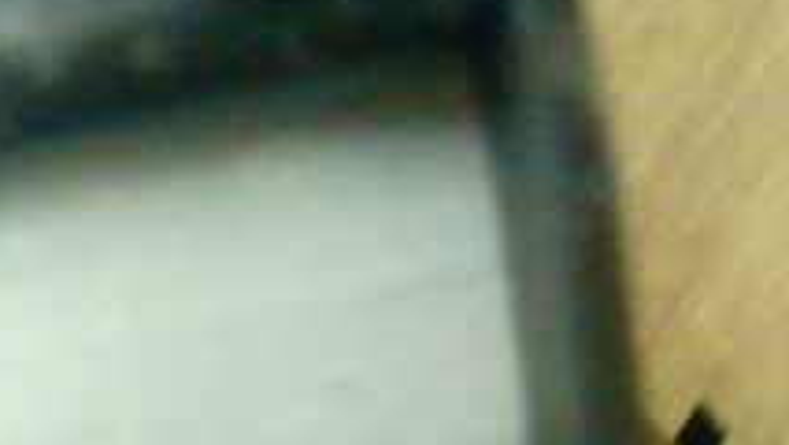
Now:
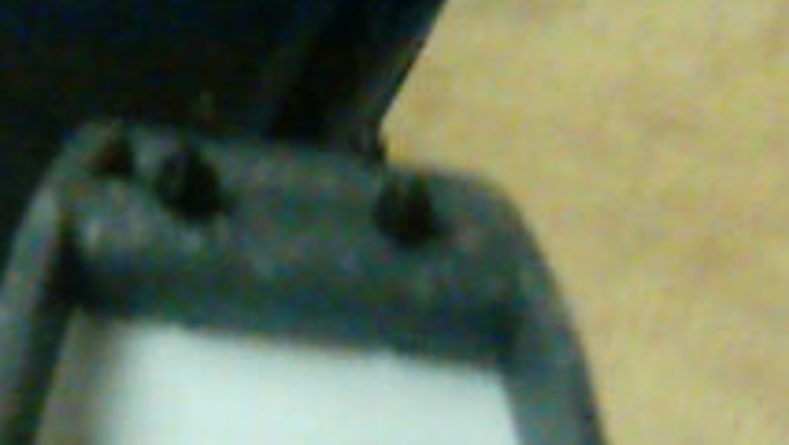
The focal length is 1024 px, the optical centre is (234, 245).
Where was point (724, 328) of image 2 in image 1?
out of view
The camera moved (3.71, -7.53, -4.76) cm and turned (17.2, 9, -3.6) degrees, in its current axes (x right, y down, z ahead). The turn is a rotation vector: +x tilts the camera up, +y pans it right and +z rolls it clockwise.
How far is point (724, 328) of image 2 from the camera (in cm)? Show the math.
In image 1: out of view, so can't triangulate
Depth: about 28.1 cm
